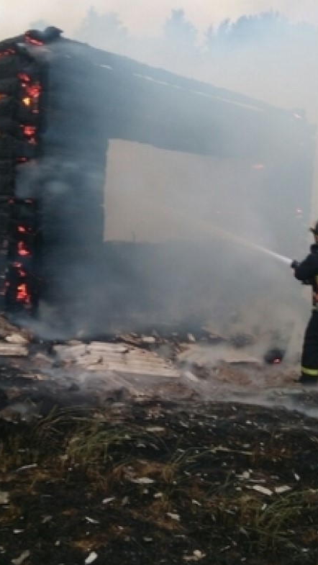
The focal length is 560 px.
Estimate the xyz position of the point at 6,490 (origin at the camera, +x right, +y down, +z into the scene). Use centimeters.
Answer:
(-110, 149, 399)

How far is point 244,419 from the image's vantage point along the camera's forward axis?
581 cm

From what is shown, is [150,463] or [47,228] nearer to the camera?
[150,463]

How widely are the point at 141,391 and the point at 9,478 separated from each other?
97.6 inches

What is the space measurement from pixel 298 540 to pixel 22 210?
6.21 m

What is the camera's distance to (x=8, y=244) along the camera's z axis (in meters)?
8.40

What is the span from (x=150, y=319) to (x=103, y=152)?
298 cm

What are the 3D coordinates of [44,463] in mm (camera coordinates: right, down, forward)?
(-907, 1435, 4438)

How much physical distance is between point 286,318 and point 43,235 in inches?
216

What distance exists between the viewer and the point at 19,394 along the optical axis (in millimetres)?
5796

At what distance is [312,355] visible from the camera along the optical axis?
7.71m

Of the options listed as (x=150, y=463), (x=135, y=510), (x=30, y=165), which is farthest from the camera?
(x=30, y=165)

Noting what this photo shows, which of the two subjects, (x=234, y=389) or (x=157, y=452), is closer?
(x=157, y=452)

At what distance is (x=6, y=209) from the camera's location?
845 centimetres

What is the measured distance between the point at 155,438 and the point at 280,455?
3.59 ft

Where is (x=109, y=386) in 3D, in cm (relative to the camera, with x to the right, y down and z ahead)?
(-57, 119, 645)

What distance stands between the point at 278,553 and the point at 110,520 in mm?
1074

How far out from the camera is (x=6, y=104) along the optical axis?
27.6ft

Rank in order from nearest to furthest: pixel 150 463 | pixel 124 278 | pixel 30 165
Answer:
pixel 150 463
pixel 30 165
pixel 124 278

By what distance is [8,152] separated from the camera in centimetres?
841

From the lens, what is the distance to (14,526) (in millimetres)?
3534

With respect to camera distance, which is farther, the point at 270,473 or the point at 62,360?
the point at 62,360

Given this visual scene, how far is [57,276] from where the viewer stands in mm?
8711
